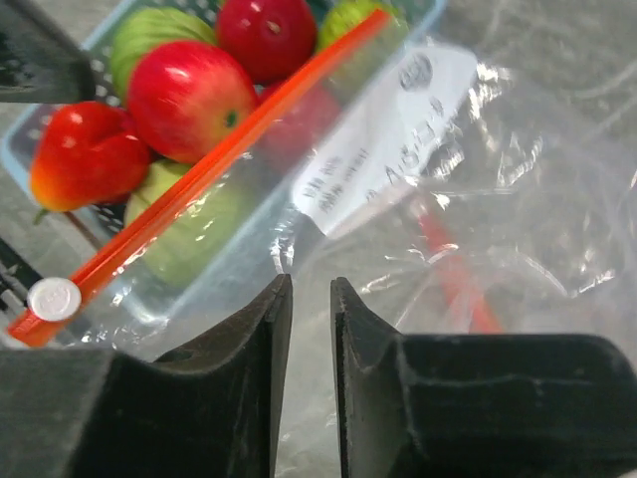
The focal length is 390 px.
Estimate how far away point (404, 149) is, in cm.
22.9
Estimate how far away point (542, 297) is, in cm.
27.9
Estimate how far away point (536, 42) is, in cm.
32.0
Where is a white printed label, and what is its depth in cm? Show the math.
Location: (383, 141)
Edges: (353, 105), (424, 166)
Size in pixels = √((424 - 353)² + (166 - 105)²) = 94 px
Physical size ≈ 5.6 cm
Distance = focal length × physical size / size in pixels = 390 × 5.6 / 94 = 23.2 cm
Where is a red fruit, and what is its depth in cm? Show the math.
Location: (191, 94)
Edges: (142, 137), (229, 55)
Size in pixels = √((229 - 142)² + (137 - 55)²) = 120 px
Physical size ≈ 7.5 cm
Distance = focal length × physical size / size in pixels = 390 × 7.5 / 120 = 24.4 cm
